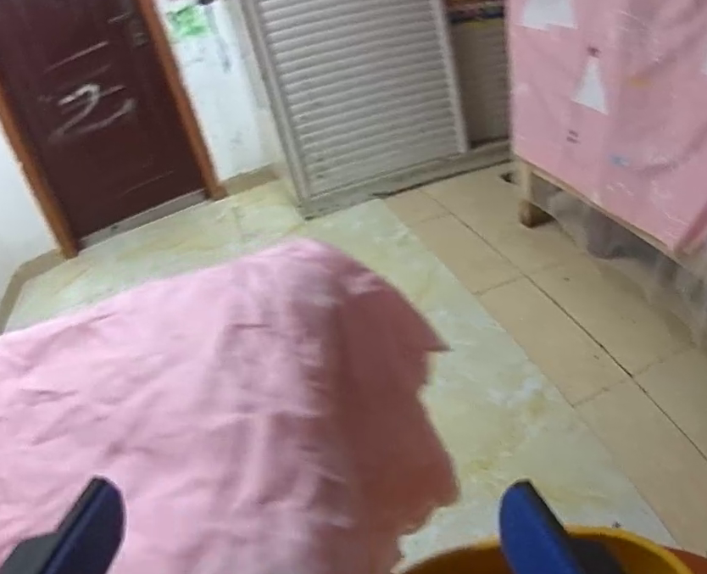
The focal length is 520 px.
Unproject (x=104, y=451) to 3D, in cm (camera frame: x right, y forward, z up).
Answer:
(-11.8, 21.8, -7.6)

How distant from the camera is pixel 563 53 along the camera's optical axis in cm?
127.4

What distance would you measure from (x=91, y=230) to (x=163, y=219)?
401 millimetres

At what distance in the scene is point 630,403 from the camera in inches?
42.54

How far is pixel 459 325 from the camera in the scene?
4.688 ft

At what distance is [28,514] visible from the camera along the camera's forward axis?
0.193 metres

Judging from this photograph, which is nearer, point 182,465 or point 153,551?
point 153,551

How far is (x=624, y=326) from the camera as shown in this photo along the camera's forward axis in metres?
1.281

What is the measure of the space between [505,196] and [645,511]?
1.388 meters

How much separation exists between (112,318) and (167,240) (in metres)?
2.135

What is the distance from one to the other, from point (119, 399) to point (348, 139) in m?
1.916

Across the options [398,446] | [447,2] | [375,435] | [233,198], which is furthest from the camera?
[233,198]

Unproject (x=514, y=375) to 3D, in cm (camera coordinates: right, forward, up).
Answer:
(39.9, 123.3, -20.8)

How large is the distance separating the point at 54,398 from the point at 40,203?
249.4 centimetres

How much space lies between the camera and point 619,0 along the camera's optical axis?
1.039 m

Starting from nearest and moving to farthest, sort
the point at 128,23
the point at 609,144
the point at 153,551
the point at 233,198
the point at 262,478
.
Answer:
the point at 153,551 < the point at 262,478 < the point at 609,144 < the point at 128,23 < the point at 233,198

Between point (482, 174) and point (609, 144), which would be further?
point (482, 174)

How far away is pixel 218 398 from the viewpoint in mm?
221

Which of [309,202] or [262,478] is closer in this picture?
[262,478]

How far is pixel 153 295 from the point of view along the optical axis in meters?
0.320

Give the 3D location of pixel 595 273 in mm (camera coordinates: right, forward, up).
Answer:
(748, 1495, 59)

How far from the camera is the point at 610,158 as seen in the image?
1238 mm

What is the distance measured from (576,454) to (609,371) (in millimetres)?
271
